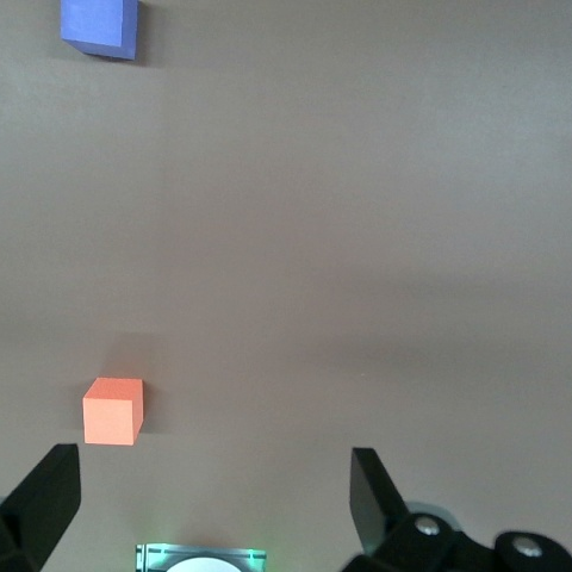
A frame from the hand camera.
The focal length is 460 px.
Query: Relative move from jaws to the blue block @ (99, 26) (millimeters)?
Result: left 133 millimeters; up 280 millimeters; forward 319 millimeters
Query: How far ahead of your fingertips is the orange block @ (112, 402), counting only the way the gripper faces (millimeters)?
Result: 382 millimeters
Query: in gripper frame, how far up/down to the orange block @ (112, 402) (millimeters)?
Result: down 123 millimeters
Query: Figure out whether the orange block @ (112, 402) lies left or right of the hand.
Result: left
